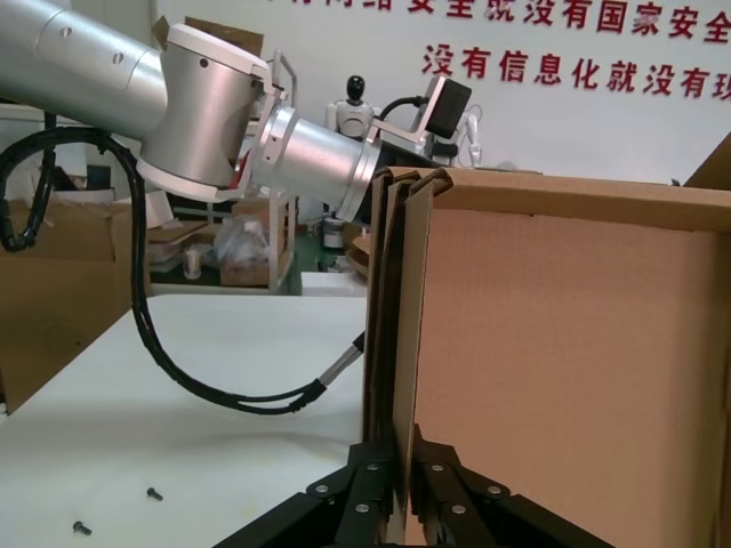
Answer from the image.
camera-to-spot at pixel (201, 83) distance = 12.6 inches
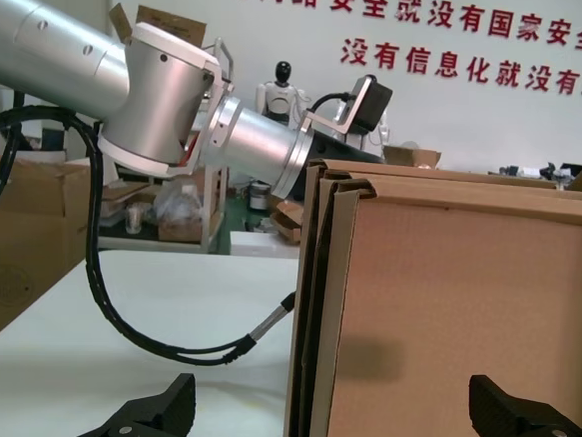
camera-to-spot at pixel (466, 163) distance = 164.5 inches
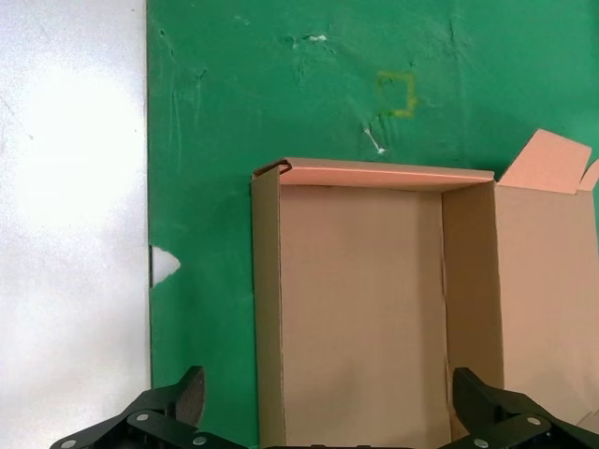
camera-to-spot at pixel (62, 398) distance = 7.9 inches
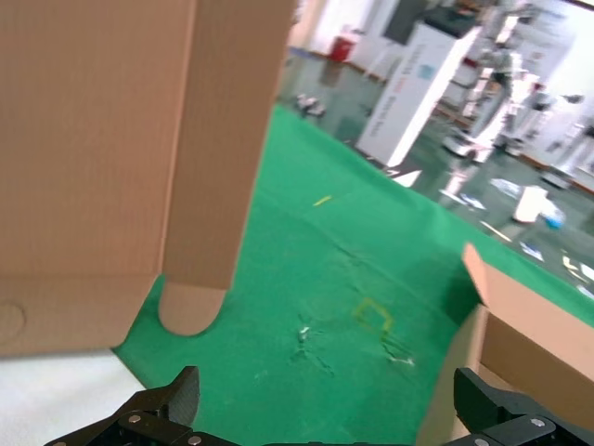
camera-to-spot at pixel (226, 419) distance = 8.5 inches
